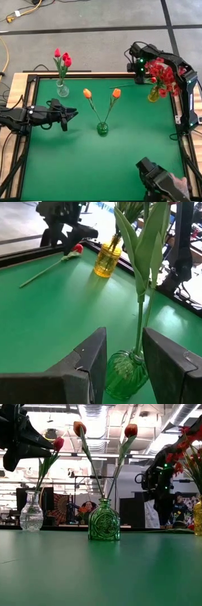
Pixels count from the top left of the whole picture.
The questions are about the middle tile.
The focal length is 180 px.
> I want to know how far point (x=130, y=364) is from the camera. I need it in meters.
I'd estimate 0.267 m.
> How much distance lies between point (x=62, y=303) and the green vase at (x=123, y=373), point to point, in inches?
Approximately 8.5 in.
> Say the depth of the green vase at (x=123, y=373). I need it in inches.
Approximately 10.4 in.
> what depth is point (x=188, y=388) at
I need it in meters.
Roughly 0.055 m.
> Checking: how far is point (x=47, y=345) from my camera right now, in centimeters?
31.3 cm from the camera.
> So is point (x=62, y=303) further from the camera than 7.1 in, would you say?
yep
